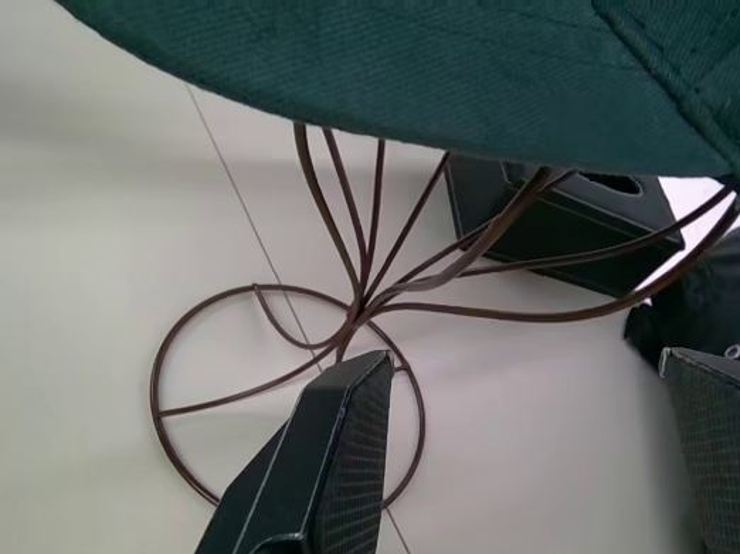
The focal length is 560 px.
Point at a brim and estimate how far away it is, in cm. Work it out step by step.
Pixel: (528, 84)
Opposite edges: (101, 33), (667, 94)
Span in the image = sqrt((667 - 101)^2 + (94 - 33)^2) = 569 px
True span ≈ 9.4 cm
Depth = focal length * true span / span in the image = 560 * 9.4 / 569 = 9.3 cm
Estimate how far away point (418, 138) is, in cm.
9.0
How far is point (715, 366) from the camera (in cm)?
8.8
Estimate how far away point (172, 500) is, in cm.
26.4
